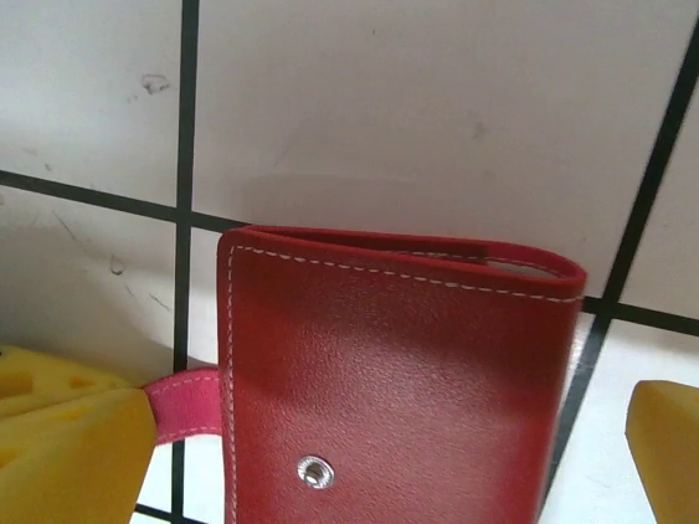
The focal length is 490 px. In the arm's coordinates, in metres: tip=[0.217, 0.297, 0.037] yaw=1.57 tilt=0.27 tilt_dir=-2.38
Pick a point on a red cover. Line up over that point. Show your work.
Red cover: pixel (404, 359)
Where the gripper would land: (395, 385)
Error right in the picture ≈ 0.001 m
Error up in the picture ≈ 0.006 m
Picture right, in the arm's axes = (cos(yaw), sin(yaw)) = (cos(1.57), sin(1.57)) = (0.001, 1.000)
Picture up, in the arm's axes = (-sin(yaw), cos(yaw)) = (-1.000, 0.001)
Move = error right × picture right + error up × picture up = 0.001 × (0.001, 1.000) + 0.006 × (-1.000, 0.001) = (-0.006, 0.001) m
Target = tip + move = (0.217, 0.297) + (-0.006, 0.001) = (0.211, 0.298) m
Distance to move = √((-0.006)² + 0.001²) = 0.006 m
Lined up already (within 0.02 m)? 0.006 < 0.02, so yes
